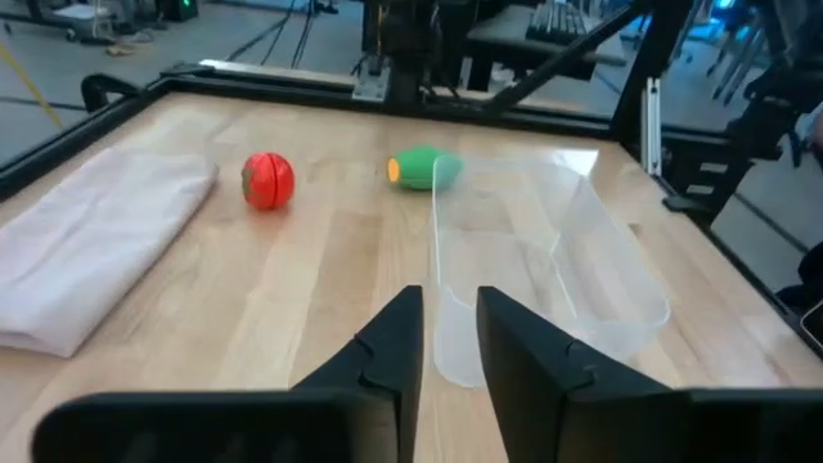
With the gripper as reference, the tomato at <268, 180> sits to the left.
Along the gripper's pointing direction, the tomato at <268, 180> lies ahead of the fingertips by two hundred eighty-five millimetres.
